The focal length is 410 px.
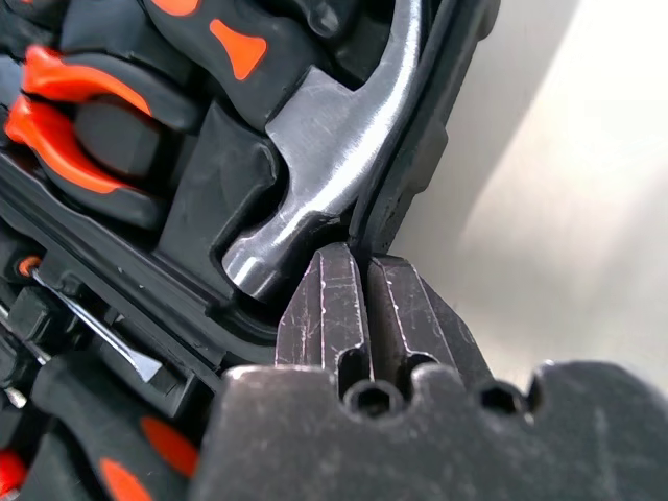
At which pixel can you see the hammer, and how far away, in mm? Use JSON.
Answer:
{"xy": [325, 157], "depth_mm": 105}

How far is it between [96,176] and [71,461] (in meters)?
0.116

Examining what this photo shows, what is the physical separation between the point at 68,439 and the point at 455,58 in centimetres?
18.7

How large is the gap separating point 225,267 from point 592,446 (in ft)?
0.316

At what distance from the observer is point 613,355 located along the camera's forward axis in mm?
123

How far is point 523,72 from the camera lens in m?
0.136

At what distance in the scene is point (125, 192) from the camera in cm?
13.7

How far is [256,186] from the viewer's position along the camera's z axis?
0.121 meters

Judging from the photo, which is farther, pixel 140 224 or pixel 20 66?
pixel 20 66

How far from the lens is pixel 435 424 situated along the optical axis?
0.049 meters

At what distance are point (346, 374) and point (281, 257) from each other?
57mm

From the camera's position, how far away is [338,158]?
0.341 ft

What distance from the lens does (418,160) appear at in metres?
0.098

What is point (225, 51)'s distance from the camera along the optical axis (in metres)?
0.122

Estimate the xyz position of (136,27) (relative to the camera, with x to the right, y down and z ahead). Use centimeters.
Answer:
(-6.5, -7.4, 13.8)

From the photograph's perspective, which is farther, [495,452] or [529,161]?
[529,161]

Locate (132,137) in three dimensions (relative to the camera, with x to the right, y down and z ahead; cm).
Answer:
(-6.5, -3.7, 13.7)
